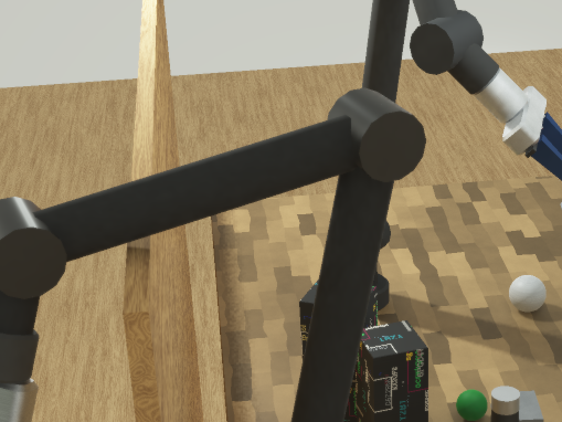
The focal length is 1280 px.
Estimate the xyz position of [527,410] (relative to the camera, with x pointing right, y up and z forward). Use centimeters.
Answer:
(31.6, -25.5, 162.1)

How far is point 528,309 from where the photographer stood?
1934 millimetres

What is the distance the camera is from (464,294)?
2.017m

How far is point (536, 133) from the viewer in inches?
62.80

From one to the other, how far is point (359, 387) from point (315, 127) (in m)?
0.530

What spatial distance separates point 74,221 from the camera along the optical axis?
1.069 meters

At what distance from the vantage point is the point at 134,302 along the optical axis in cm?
101.0

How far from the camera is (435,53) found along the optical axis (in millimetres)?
1598

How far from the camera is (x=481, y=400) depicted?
167.2 centimetres

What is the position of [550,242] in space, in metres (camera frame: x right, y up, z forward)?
(0.461, -0.054, 2.171)

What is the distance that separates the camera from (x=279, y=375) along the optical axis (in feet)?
5.988

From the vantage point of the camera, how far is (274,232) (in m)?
2.267

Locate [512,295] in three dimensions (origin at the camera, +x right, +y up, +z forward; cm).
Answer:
(35.4, -12.9, 193.6)
